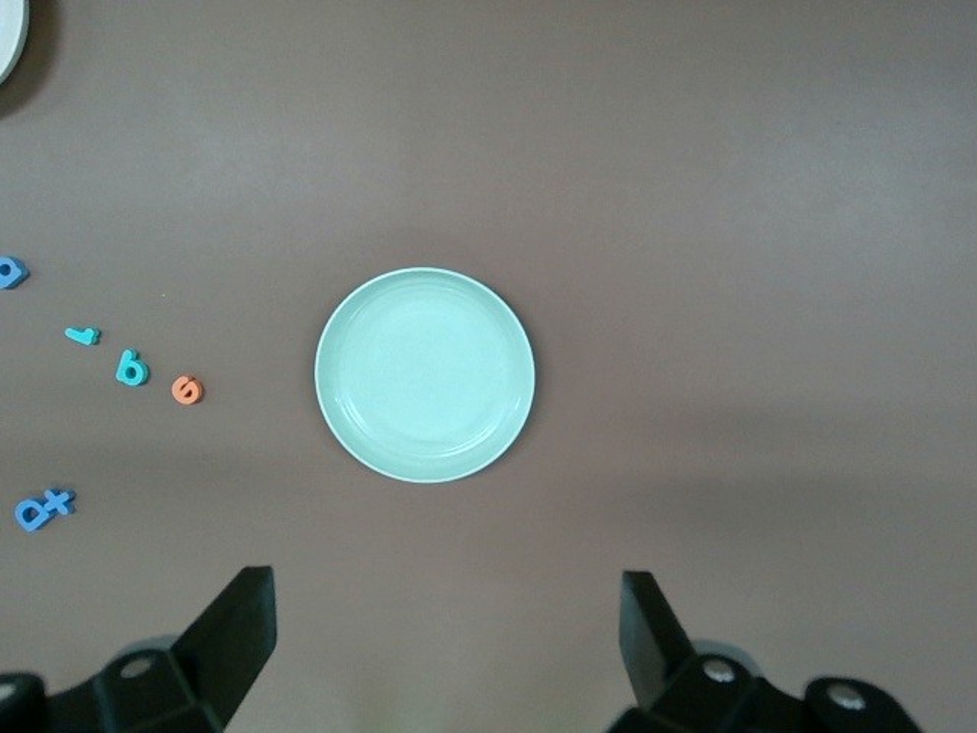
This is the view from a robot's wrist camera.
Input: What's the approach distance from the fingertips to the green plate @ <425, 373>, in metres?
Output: 0.393 metres
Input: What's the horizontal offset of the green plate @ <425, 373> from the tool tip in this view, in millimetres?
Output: 48 millimetres left
